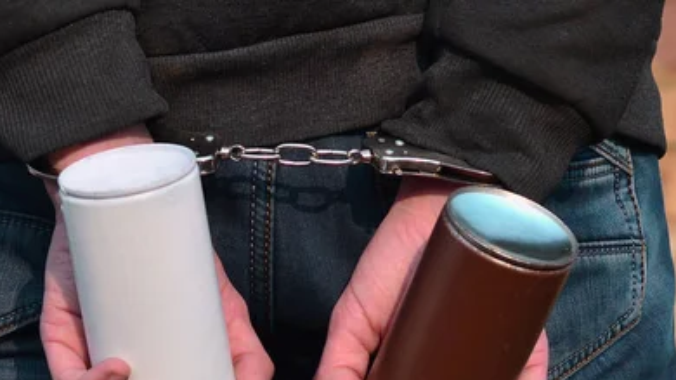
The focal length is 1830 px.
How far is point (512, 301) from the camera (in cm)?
84.2
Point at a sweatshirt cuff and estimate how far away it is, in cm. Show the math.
Pixel: (494, 125)
Endpoints: (418, 101), (572, 155)
Size in pixels = √((572 - 418)² + (155 - 101)²) = 163 px
Real size ≈ 8.2 cm
Depth = focal length × real size / size in pixels = 1830 × 8.2 / 163 = 92.1 cm
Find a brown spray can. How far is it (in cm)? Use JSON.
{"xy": [451, 351], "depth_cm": 85.5}
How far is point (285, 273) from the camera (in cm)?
96.1
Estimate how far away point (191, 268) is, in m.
0.864
